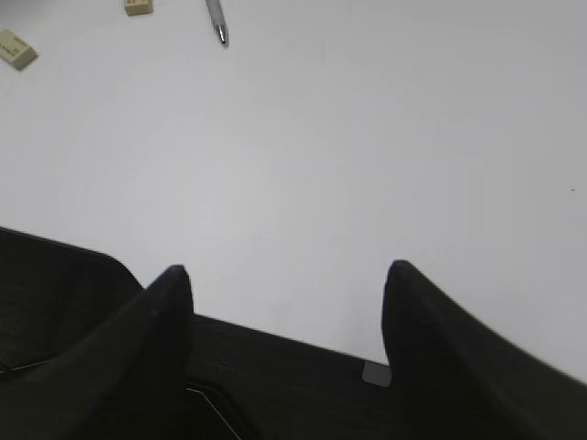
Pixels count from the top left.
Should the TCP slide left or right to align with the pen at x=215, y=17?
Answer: left
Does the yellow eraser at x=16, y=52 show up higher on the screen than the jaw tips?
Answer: yes
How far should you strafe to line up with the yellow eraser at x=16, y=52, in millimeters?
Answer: left 217
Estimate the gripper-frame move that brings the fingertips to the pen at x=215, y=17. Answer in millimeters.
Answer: left 59 / up 57 / forward 322
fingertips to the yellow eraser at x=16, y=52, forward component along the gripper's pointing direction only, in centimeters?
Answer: 29.2
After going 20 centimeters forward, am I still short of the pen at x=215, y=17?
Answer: yes
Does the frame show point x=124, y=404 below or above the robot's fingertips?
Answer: below
